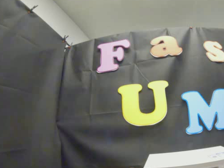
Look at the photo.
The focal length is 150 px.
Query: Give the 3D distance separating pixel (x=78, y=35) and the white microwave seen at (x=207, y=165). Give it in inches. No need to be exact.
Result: 112 inches
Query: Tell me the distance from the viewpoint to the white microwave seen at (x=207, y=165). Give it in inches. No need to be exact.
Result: 14 inches
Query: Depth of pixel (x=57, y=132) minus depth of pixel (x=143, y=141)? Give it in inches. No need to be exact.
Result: 7 inches
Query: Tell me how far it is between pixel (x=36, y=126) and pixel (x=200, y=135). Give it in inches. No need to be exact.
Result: 43 inches
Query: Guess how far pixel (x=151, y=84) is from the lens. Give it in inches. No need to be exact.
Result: 39 inches
